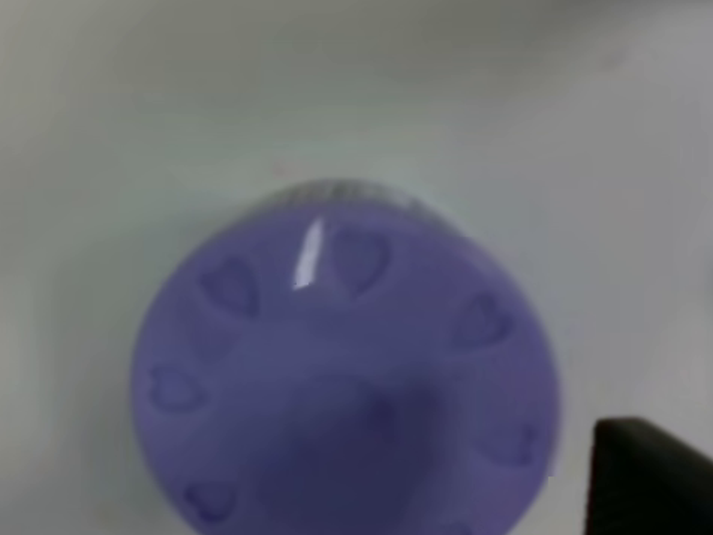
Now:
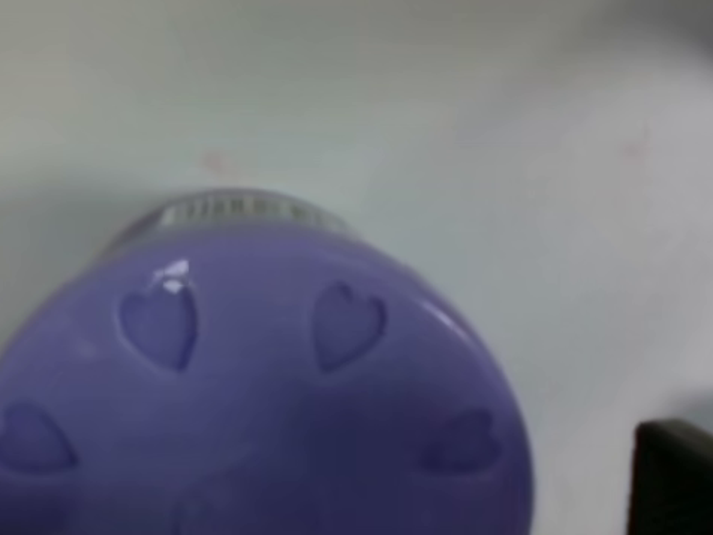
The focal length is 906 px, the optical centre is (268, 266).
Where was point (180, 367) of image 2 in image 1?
[252, 316]
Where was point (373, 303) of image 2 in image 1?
[376, 237]
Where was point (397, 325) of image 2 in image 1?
[399, 249]
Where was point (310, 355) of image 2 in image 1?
[342, 286]
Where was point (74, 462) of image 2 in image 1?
[204, 398]
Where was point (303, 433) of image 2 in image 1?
[354, 343]
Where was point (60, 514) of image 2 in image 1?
[206, 437]
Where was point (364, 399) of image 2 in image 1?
[391, 308]
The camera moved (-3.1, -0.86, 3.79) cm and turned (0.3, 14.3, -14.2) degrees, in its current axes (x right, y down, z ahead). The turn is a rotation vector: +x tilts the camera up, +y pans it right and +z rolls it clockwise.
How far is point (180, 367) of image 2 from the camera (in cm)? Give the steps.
In image 1: (252, 316)
Lens distortion: small
Corrected for the turn = (252, 316) rotated by (-0.3, -14.3, 14.2) degrees = (9, 288)
Shift in x = 9 − 180 = -171 px
Pixels from centre = 9 − 268 = -259 px
Depth = (focal length × move right − pixels from centre × move ahead) ÷ shift = (906 × (-3.1) − (-259) × 3.79) ÷ (-171) = (-2808.6 − (-981.61)) ÷ (-171) = -1826.99 ÷ (-171) = 10.7 cm
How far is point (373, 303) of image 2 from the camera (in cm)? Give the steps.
In image 1: (376, 237)
Lens distortion: small
Corrected for the turn = (376, 237) rotated by (-0.3, -14.3, 14.2) degrees = (154, 241)
Shift in x = 154 − 373 = -219 px
Pixels from centre = 154 − 268 = -114 px
Depth = (focal length × move right − pixels from centre × move ahead) ÷ shift = (906 × (-3.1) − (-114) × 3.79) ÷ (-219) = (-2808.6 − (-432.06)) ÷ (-219) = -2376.54 ÷ (-219) = 10.9 cm
